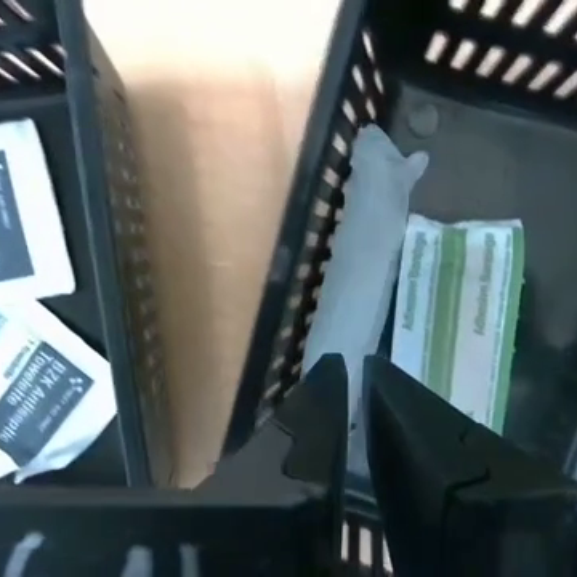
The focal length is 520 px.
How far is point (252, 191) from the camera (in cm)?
15.6
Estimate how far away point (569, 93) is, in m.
0.136
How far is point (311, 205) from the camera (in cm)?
10.7
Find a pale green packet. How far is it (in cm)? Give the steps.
Pixel: (460, 270)
Edge pixels: (394, 312), (515, 327)
Size in the image = sqrt((515 - 394)^2 + (327 - 312)^2) = 122 px
Actual size ≈ 3.6 cm
Distance = focal length * actual size / size in the image = 520 * 3.6 / 122 = 15.3 cm
